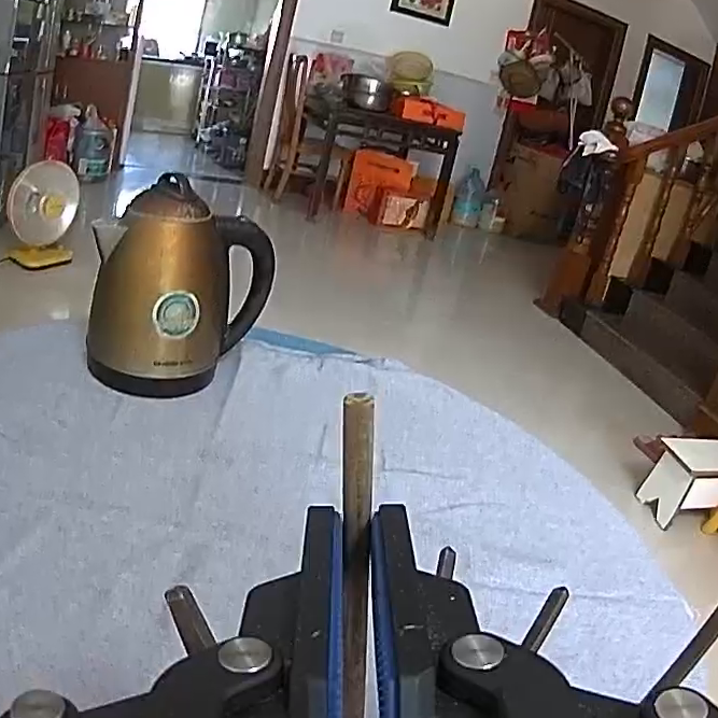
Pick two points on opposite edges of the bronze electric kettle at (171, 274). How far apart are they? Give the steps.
Actual size ≈ 22.3 cm
Endpoints: (100, 381), (212, 214)
Apparent size = √((212 − 100)² + (381 − 214)²) = 201 px
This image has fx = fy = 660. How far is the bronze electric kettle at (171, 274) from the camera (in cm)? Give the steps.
Depth = focal length × actual size ÷ apparent size = 660 × 22.3 ÷ 201 = 73.2 cm
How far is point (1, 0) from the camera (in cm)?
221.9
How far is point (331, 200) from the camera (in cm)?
449.5
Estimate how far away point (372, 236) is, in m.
3.96
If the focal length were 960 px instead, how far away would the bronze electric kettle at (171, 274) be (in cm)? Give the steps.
Depth = focal length × actual size ÷ apparent size = 960 × 22.3 ÷ 201 = 106.5 cm
